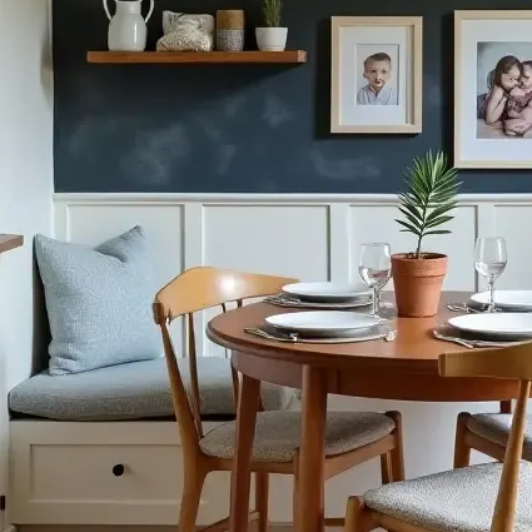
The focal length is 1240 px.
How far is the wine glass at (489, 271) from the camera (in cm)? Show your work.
Edge pixels: (490, 236), (490, 312)
Physical size ≈ 17.9 cm
Size in the image = 312 - 236 = 76 px
Distance from the camera = focal length · physical size / size in the image = 1240 · 17.9 / 76 = 292.1 cm
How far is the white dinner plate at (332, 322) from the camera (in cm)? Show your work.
Edge pixels: (264, 324), (383, 324)
Physical size ≈ 25.9 cm
Size in the image = 383 - 264 = 119 px
Distance from the camera = focal length · physical size / size in the image = 1240 · 25.9 / 119 = 269.9 cm
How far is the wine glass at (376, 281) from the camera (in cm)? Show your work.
Edge pixels: (378, 243), (374, 314)
Physical size ≈ 16.4 cm
Size in the image = √((378 - 374)² + (314 - 243)²) = 71 px
Distance from the camera = focal length · physical size / size in the image = 1240 · 16.4 / 71 = 286.4 cm
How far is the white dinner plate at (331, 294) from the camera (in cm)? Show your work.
Edge pixels: (281, 293), (372, 294)
Physical size ≈ 22.2 cm
Size in the image = √((372 - 281)² + (294 - 293)²) = 91 px
Distance from the camera = focal length · physical size / size in the image = 1240 · 22.2 / 91 = 302.5 cm
